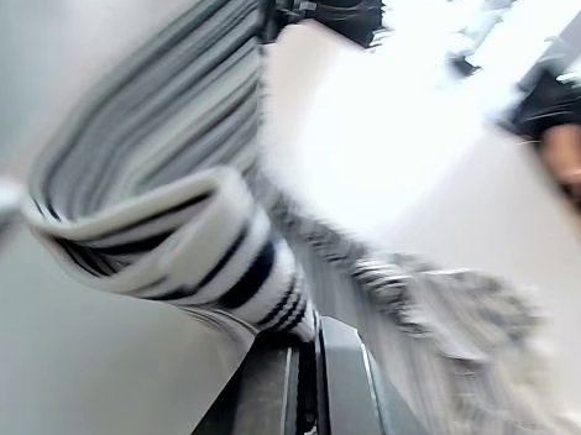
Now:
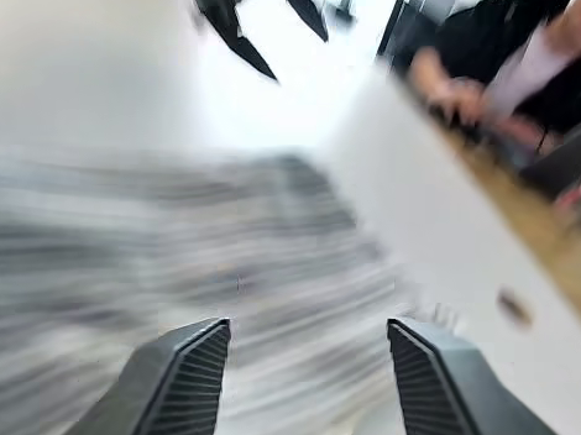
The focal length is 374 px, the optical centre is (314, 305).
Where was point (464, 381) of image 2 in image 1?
on the gripper
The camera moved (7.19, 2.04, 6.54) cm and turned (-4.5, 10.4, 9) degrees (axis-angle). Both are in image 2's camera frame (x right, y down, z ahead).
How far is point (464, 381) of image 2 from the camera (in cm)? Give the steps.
In image 1: it moves with the camera, so can't triangulate
Depth by eye ≈ 6.5 cm
